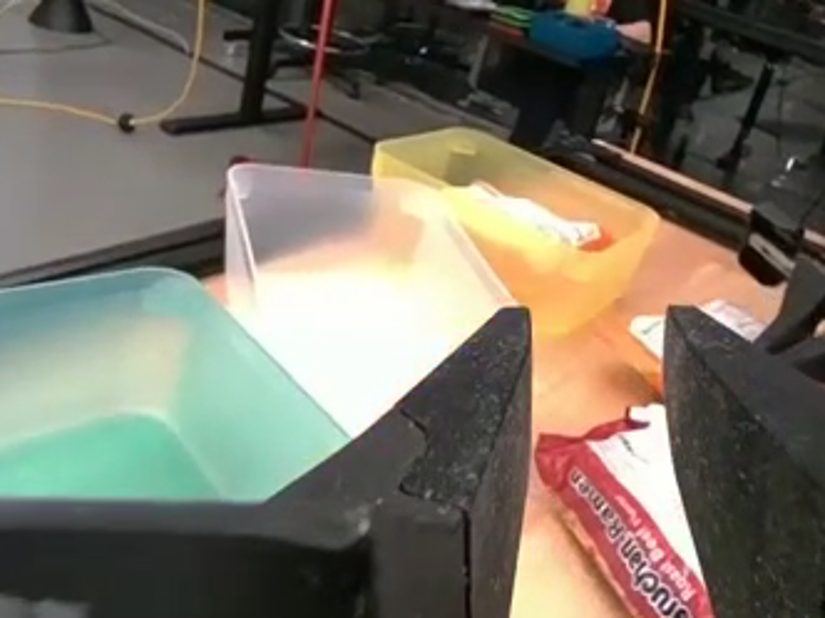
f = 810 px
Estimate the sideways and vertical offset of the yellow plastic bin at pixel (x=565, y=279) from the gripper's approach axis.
right by 18mm, down by 171mm
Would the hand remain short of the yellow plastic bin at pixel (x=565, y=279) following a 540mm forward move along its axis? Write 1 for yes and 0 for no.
0
